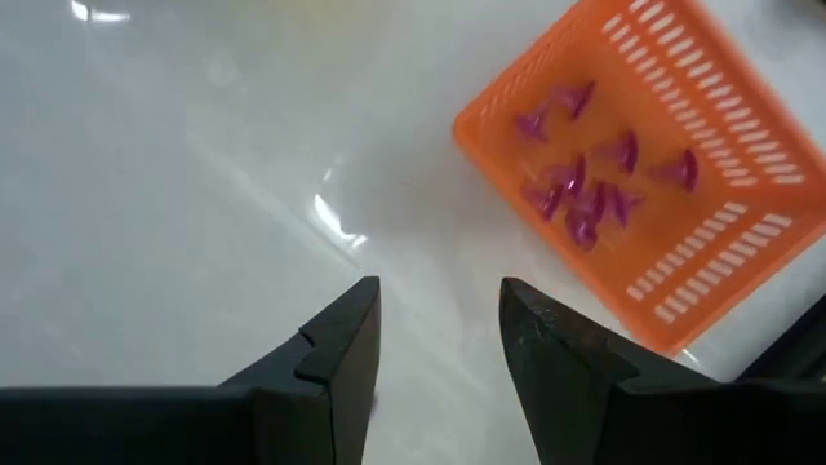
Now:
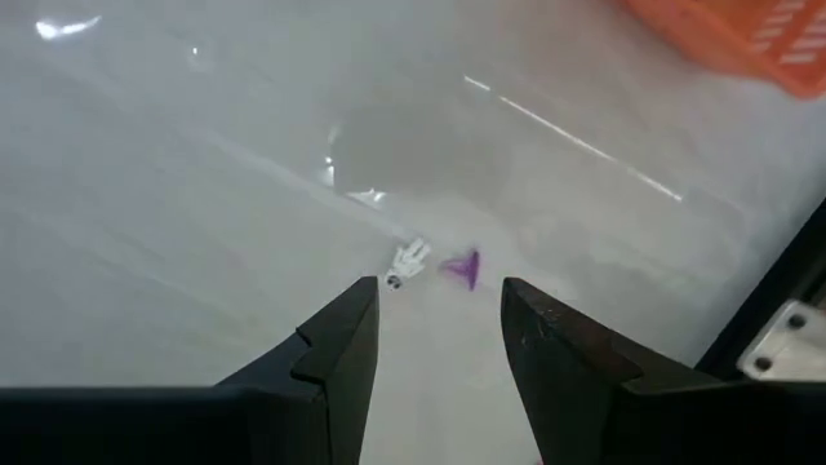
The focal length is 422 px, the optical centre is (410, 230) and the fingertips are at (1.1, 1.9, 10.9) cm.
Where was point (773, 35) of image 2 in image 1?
[650, 286]
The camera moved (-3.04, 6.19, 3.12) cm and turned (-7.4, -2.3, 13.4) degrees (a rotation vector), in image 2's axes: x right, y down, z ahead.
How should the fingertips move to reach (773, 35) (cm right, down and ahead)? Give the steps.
Match in image 1: (650, 286)
Lens distortion: small
With the camera's turn undone = (650, 286) rotated by (7.4, 2.3, -13.4) degrees = (673, 172)
Parallax in y = 172 - 35 = 137 px
Pixels from centre = 172 - 230 = -58 px
Depth = (focal length * move down - pixels from centre * move ahead) / parallax = (422 * 6.19 - (-58) * 3.12) / 137 = (2612.18 - (-180.96)) / 137 = 2793.14 / 137 = 20.4 cm
Right of the camera: about 17.8 cm
Down from the camera: about -9.6 cm
From the fingertips = (right, down, depth) - fingertips = (17.8, -9.6, 20.4) - (1.1, 1.9, 10.9) = (16.7, -11.5, 9.5) cm
Would closing now pinch that exact spot? no
